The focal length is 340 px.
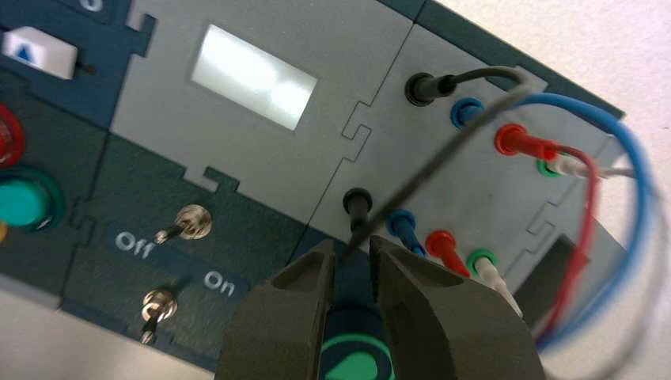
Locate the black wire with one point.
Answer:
(444, 150)

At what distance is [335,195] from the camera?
0.521 ft

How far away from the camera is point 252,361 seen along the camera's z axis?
0.07 meters

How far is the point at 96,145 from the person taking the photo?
0.15 metres

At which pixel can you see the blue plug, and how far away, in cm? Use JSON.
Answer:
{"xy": [404, 226], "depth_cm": 15.4}

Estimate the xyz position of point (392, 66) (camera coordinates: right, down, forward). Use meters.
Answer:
(0.025, -0.051, 0.141)

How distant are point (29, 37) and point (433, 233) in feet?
0.61

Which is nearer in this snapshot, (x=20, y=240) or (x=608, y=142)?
(x=608, y=142)

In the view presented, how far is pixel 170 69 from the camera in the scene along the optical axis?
0.470 feet

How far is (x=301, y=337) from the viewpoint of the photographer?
0.07m

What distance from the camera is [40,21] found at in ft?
0.45

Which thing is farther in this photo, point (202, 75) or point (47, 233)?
point (47, 233)

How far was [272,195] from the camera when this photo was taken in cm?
16.0

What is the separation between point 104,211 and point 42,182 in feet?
0.10

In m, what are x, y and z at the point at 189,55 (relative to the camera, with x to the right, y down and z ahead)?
(-0.061, -0.056, 0.142)

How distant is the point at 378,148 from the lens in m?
0.15

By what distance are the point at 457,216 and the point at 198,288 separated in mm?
137

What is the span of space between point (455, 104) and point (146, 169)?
0.14m
